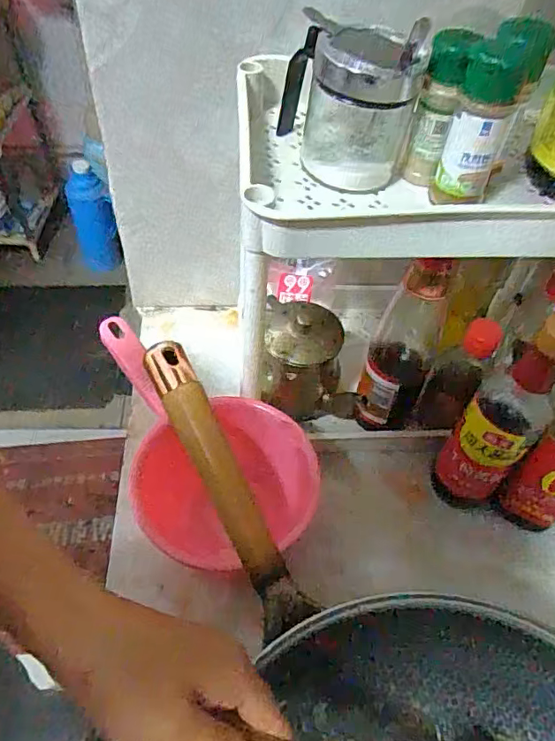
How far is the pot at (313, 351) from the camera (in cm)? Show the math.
Opposite edges: (301, 301), (301, 423)
Physical span ≈ 12.8 cm
Span in pixels = 423 - 301 = 122 px
Focal length ≈ 530 px
Depth = focal length × physical span / span in pixels = 530 × 12.8 / 122 = 55.6 cm
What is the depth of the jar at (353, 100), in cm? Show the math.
Opposite edges: (372, 25), (331, 188)
Physical span ≈ 12.6 cm
Span in pixels = √((372 - 331)² + (188 - 25)²) = 168 px
Depth = focal length × physical span / span in pixels = 530 × 12.6 / 168 = 39.8 cm
